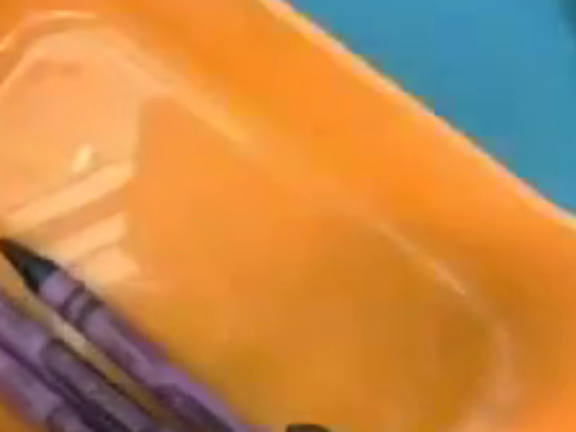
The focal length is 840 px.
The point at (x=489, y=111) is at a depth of 199 millimetres.
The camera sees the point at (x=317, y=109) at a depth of 167 millimetres.
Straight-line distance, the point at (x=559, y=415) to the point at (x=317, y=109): 74 millimetres.
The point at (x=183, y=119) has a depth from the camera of 182 millimetres.
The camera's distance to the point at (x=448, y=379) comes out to 184 millimetres.
